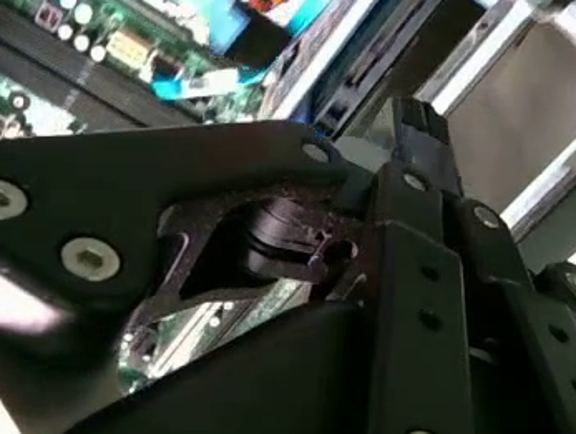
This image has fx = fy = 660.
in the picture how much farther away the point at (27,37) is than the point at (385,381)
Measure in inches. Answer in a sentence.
It's 10.8 in farther away.
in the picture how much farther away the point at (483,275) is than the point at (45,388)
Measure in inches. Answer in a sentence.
It's 1.3 in farther away.
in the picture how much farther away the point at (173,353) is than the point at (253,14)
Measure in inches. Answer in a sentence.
It's 12.5 in farther away.
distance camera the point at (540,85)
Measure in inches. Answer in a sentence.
That's 11.0 in.
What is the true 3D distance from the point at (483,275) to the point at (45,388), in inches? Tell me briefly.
About 2.7 in, straight-line.
